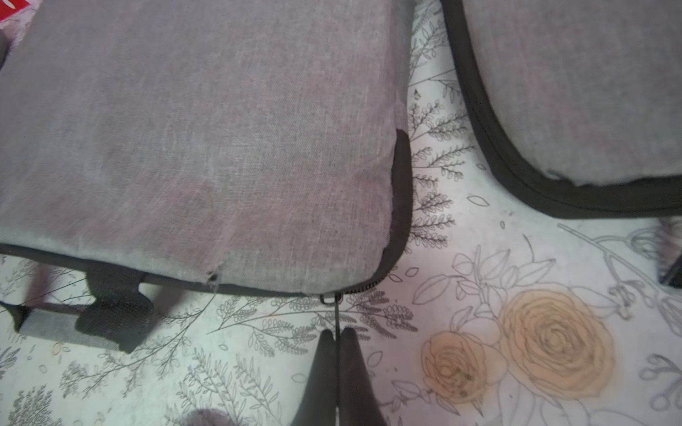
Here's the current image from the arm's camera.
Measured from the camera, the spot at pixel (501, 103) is 0.11 m away.
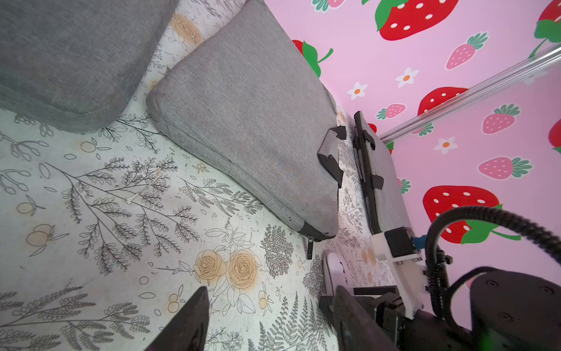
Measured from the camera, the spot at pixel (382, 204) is 0.50 m away.
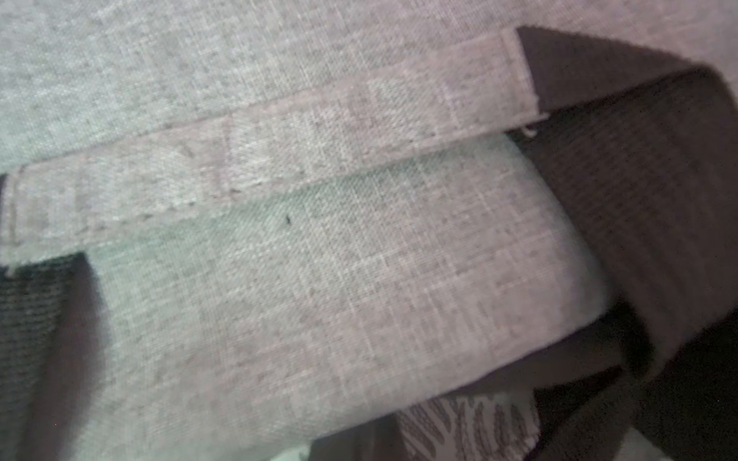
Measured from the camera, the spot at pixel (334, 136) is 0.08 m away.
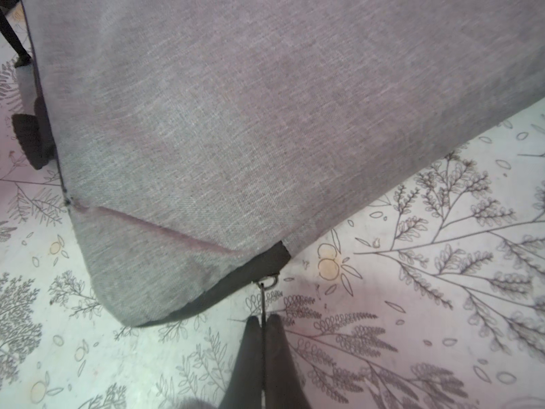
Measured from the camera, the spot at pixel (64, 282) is 0.13 m away.
